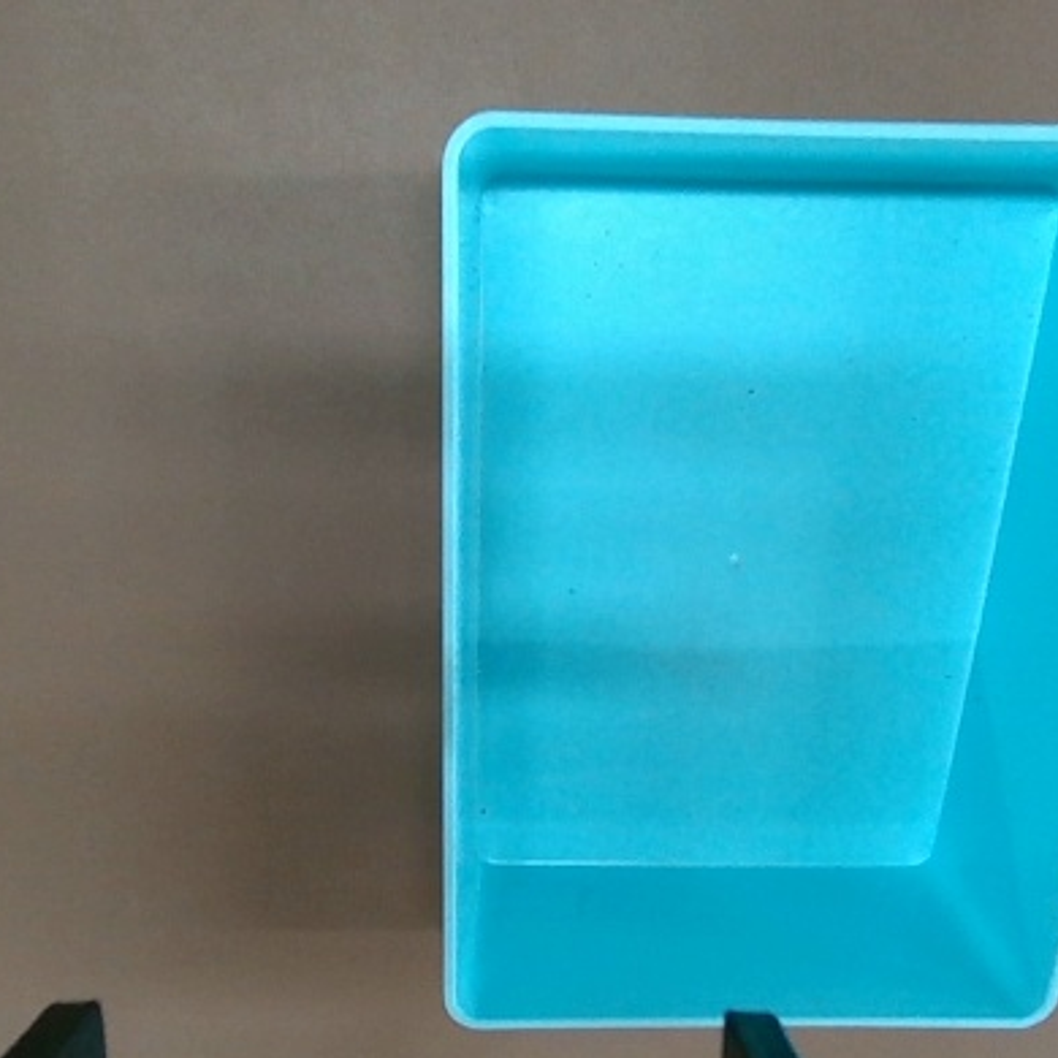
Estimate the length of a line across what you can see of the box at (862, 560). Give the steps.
Physical span ≈ 32.1 cm
Opposite edges: (862, 123), (862, 1024)
Apparent span = 1024 − 123 = 901 px
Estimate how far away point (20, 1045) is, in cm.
13.4
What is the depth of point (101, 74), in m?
0.375
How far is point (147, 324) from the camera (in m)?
0.407
